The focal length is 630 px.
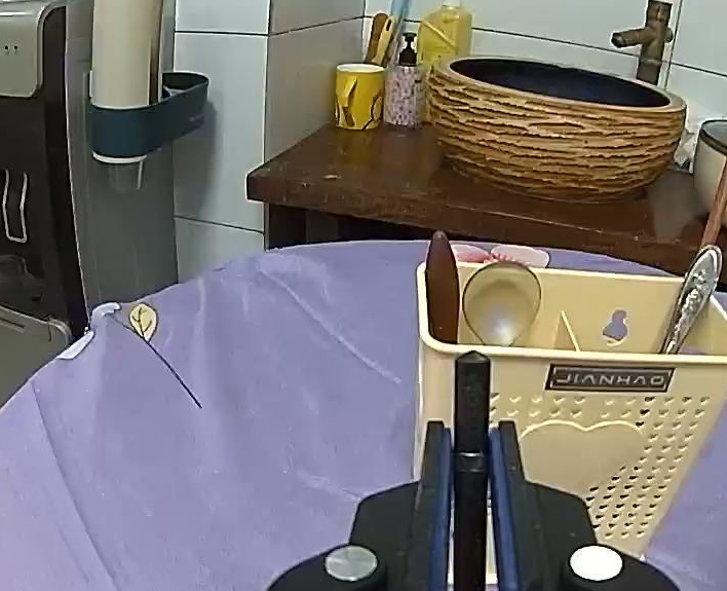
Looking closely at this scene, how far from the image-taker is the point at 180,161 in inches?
37.23

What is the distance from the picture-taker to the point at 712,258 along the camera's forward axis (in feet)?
0.866

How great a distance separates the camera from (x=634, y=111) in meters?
0.701

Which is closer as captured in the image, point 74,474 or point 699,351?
point 699,351

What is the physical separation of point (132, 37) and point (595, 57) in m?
0.807

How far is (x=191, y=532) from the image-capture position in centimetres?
32.5

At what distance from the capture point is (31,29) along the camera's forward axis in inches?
23.12

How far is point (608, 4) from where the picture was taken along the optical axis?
988mm

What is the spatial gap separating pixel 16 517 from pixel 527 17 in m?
1.090

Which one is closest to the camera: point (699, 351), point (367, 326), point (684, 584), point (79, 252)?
point (699, 351)

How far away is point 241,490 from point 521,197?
0.579 metres

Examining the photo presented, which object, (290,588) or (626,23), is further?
(626,23)

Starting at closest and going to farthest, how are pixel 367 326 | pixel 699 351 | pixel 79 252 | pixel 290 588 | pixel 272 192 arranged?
pixel 290 588, pixel 699 351, pixel 367 326, pixel 79 252, pixel 272 192

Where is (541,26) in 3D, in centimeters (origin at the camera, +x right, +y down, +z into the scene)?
(31.3, -49.3, 104.5)

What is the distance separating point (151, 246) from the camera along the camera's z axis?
3.111 ft

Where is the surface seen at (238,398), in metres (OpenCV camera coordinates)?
(-0.087, 0.070, 0.425)

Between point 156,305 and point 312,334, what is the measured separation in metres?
0.140

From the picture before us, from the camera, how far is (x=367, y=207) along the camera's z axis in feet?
2.646

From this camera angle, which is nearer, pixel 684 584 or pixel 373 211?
pixel 684 584

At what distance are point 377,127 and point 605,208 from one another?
44.6 centimetres

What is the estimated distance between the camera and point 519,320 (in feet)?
0.964

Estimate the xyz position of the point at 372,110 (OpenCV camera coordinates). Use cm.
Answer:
(1.0, -31.5, 105.2)

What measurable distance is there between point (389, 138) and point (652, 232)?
0.463 metres
